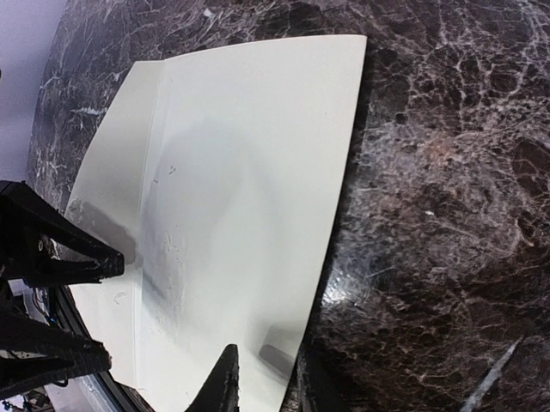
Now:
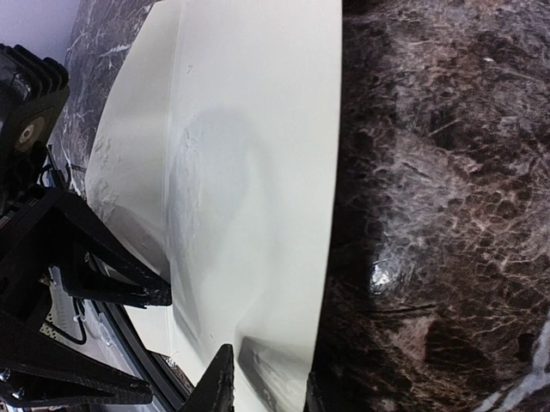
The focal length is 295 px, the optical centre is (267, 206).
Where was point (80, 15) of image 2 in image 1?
[53, 53]
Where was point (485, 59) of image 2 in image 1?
[426, 212]
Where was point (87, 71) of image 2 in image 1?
[59, 122]
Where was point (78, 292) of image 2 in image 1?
moved
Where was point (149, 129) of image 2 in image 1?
[122, 213]
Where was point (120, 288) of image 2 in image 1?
moved
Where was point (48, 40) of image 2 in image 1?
[21, 76]
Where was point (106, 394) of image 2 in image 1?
on the gripper
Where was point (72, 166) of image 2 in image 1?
hidden
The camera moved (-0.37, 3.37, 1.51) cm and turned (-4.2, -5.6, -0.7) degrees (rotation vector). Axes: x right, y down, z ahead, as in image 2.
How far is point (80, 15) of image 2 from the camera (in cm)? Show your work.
Same point in image 1: (53, 53)
Lens distortion: too large to triangulate
Depth by eye ≈ 33.5 cm
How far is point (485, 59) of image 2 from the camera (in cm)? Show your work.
Same point in image 1: (426, 212)
Lens distortion: too large to triangulate
Depth by eye ≈ 5.3 cm
